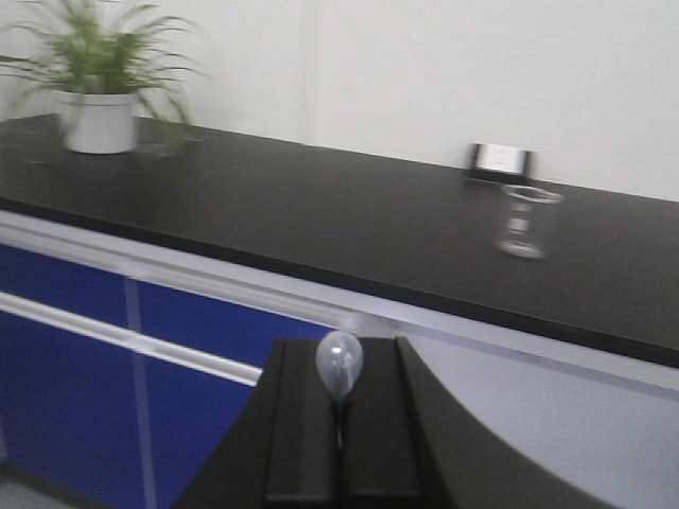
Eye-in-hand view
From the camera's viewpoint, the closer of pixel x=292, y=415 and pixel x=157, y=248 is pixel x=292, y=415.
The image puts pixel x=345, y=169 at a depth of 1.2 metres.
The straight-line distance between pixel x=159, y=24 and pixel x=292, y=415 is 1.6 metres.
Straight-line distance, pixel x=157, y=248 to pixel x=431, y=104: 0.8 metres.
